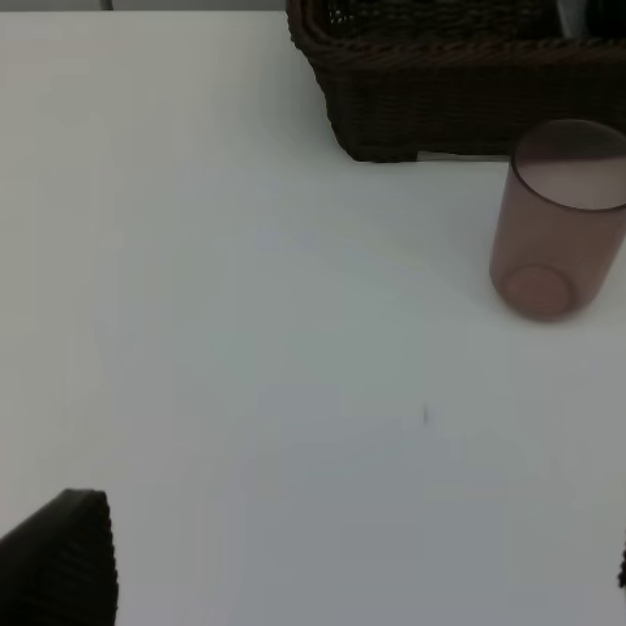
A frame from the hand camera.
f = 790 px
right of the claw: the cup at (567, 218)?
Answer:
yes
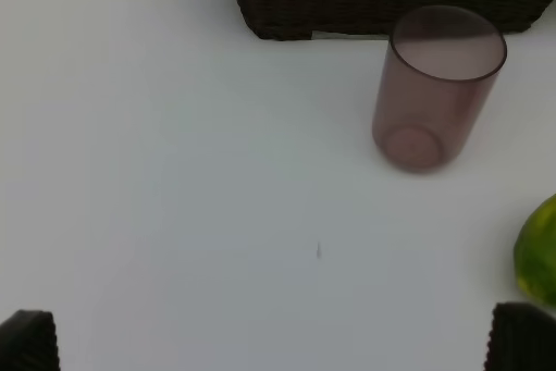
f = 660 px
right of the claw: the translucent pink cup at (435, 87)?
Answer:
yes
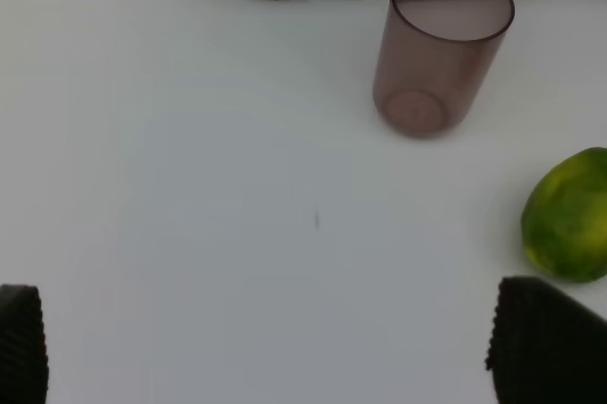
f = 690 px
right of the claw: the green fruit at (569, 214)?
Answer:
yes
